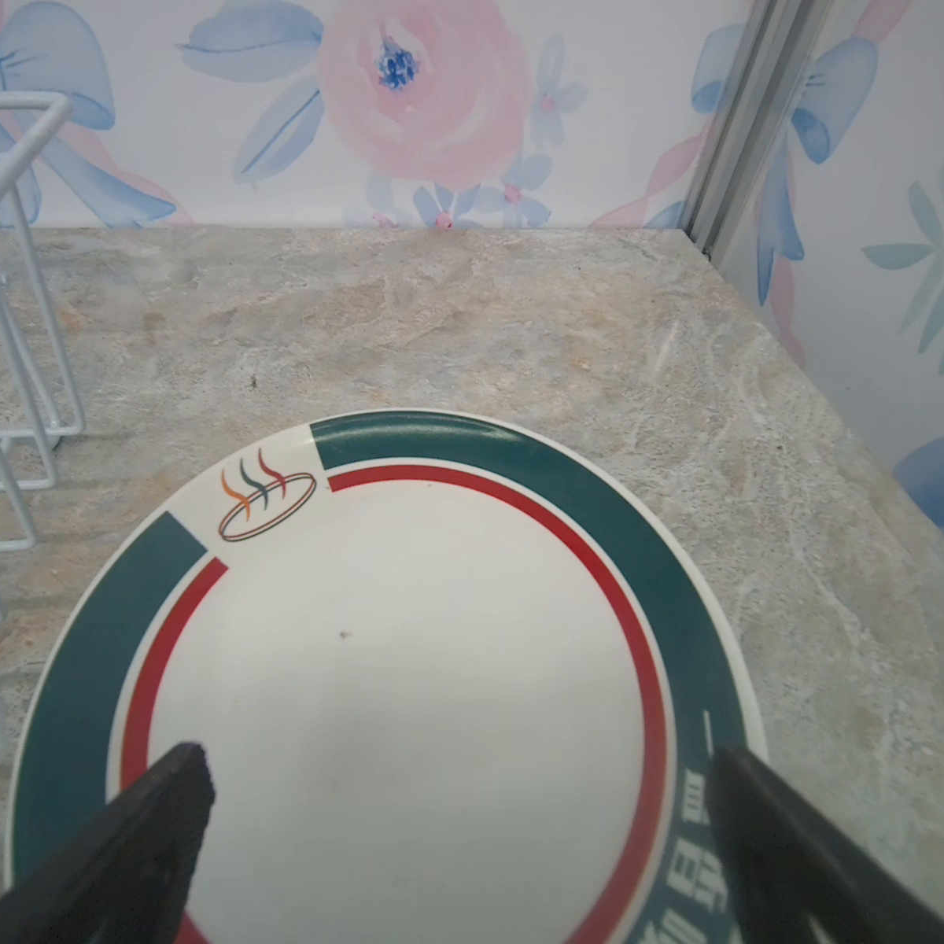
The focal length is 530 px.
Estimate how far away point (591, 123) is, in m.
0.397
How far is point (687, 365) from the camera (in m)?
0.304
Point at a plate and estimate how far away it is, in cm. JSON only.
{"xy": [433, 640], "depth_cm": 15.8}
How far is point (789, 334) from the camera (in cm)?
38.8
